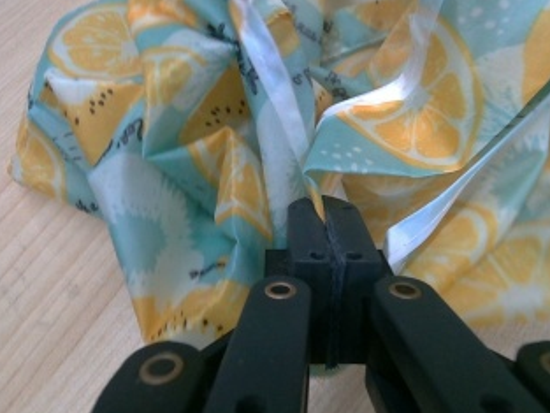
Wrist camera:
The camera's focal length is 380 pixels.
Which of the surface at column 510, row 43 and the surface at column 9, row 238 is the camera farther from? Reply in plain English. It would be the surface at column 9, row 238.
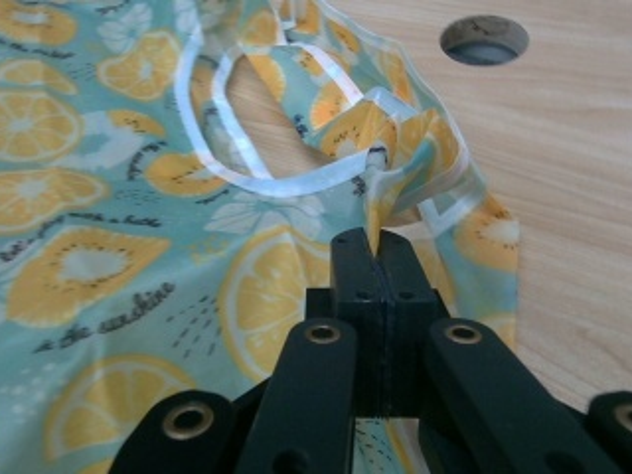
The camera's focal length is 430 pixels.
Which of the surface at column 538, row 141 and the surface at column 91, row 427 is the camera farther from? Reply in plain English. It would be the surface at column 538, row 141.
